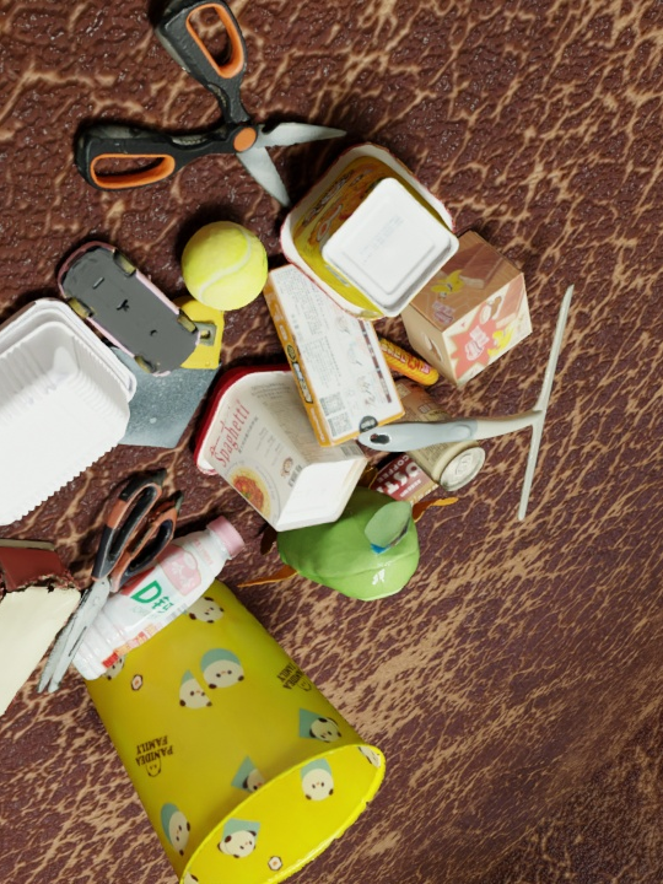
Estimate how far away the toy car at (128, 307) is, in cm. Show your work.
Opposite edges: (69, 255), (188, 358)
Real size ≈ 11.7 cm
Size in the image = √((188 - 69)² + (358 - 255)²) = 157 px
Focal length ≈ 1130 px
Depth = focal length × real size / size in the image = 1130 × 11.7 / 157 = 84.2 cm
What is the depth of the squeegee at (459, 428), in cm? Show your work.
Opposite edges: (358, 440), (573, 288)
Real size ≈ 24.0 cm
Size in the image = √((573 - 358)² + (440 - 288)²) = 263 px
Depth = focal length × real size / size in the image = 1130 × 24.0 / 263 = 103.1 cm
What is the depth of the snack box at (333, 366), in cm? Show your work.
Opposite edges: (289, 264), (354, 438)
Real size ≈ 15.4 cm
Size in the image = √((354 - 289)² + (438 - 264)²) = 186 px
Depth = focal length × real size / size in the image = 1130 × 15.4 / 186 = 93.6 cm
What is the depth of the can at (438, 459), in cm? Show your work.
Opposite edges: (396, 381), (483, 467)
Real size ≈ 12.2 cm
Size in the image = √((483 - 396)² + (467 - 381)²) = 122 px
Depth = focal length × real size / size in the image = 1130 × 12.2 / 122 = 113.0 cm
